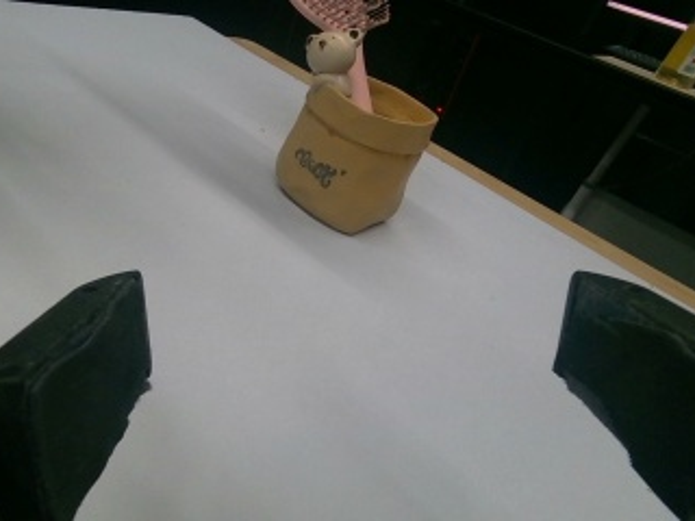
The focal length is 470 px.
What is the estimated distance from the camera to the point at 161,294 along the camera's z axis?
0.671 ft

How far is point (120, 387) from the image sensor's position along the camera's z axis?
0.074 m

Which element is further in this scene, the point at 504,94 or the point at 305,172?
the point at 504,94

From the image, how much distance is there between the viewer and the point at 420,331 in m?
0.244

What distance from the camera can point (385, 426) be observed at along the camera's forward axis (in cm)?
18.8

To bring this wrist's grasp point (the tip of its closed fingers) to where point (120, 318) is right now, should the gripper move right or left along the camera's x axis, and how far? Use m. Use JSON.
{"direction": "left", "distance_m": 0.037}

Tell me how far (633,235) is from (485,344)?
1.591 m

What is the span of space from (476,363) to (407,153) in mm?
121

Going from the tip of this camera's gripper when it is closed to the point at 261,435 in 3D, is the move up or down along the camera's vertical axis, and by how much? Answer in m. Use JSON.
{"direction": "down", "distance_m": 0.056}

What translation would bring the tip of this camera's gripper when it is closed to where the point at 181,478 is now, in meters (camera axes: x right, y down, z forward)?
(-0.053, 0.063, 0.032)

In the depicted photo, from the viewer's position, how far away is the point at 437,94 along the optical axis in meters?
1.960

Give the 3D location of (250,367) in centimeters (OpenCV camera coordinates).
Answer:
(-3.9, 4.3, 18.9)

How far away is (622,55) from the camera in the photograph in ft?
4.176

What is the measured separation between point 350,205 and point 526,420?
0.146m

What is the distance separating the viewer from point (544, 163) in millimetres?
1668

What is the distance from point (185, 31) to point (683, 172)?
151.7cm

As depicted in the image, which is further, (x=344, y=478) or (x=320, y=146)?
(x=320, y=146)

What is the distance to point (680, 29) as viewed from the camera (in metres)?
1.299

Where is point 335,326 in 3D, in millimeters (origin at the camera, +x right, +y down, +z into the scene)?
(-6, 32, 225)

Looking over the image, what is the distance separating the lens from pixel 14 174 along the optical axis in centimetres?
23.6

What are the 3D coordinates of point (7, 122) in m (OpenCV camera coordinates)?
(-0.208, -0.084, 0.272)

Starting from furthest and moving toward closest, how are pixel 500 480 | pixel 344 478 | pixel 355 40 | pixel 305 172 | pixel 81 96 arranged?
pixel 81 96
pixel 305 172
pixel 355 40
pixel 500 480
pixel 344 478

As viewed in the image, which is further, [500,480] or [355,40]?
[355,40]

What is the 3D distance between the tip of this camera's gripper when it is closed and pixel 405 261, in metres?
0.184

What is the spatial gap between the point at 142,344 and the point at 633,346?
0.266 feet

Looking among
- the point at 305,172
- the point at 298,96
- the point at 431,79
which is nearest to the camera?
the point at 305,172

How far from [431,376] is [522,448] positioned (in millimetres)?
46
